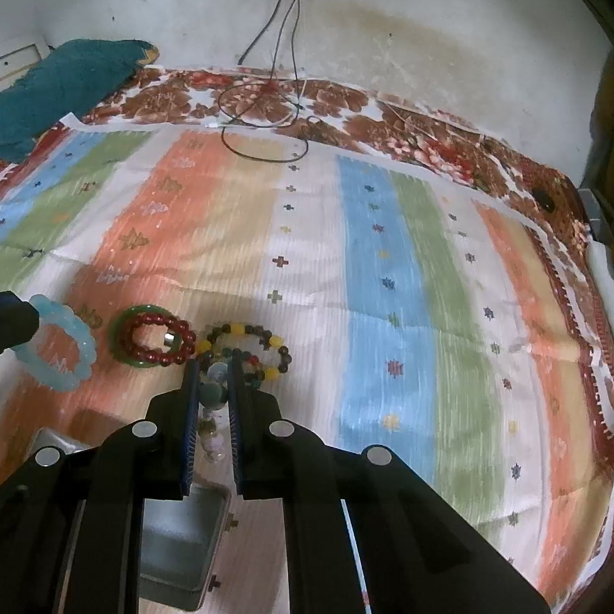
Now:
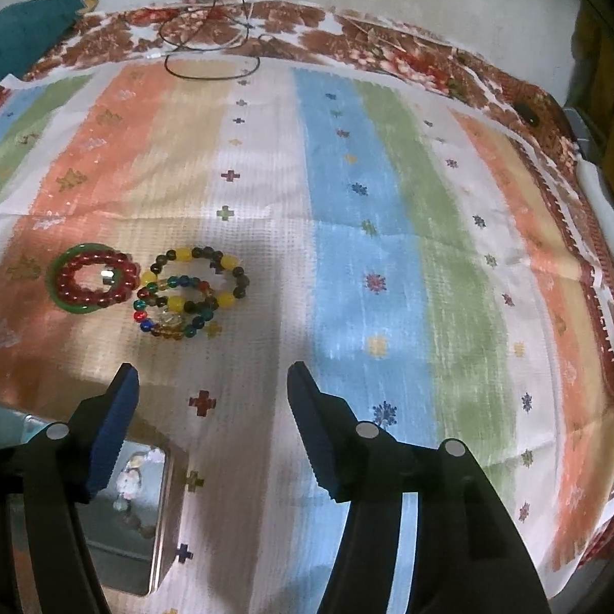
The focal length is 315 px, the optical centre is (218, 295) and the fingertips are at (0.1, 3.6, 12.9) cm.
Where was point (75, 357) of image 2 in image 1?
[132, 408]
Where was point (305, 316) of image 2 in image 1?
[335, 394]
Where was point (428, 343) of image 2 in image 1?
[433, 421]
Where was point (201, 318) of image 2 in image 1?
[250, 387]
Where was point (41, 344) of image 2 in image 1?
[98, 390]
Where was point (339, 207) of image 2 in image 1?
[371, 300]
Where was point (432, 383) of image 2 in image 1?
[434, 454]
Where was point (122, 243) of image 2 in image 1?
[181, 310]
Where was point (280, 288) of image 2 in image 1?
[317, 368]
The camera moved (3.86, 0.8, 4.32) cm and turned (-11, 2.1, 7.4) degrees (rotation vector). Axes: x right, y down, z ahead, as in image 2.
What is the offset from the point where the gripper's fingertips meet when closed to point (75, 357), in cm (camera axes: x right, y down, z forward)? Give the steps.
Match in image 1: (132, 408)
Lens distortion: too large to triangulate
Depth by eye ≈ 23.3 cm
Right of the camera ≈ -11.5 cm
Down from the camera ≈ 5.0 cm
Offset = (right, down, depth) − fingertips = (-11.5, 5.0, 23.3) − (0.1, 3.6, 12.9) = (-11.6, 1.4, 10.4) cm
Between the fingers? no
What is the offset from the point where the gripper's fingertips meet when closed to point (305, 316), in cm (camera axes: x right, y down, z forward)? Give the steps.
Match in image 1: (335, 394)
Lens distortion: too large to triangulate
Depth by eye ≈ 24.1 cm
Right of the camera ≈ 6.9 cm
Down from the camera ≈ 1.6 cm
Offset = (right, down, depth) − fingertips = (6.9, 1.6, 24.1) − (0.1, 3.6, 12.9) = (6.8, -2.0, 11.2) cm
Between the fingers? no
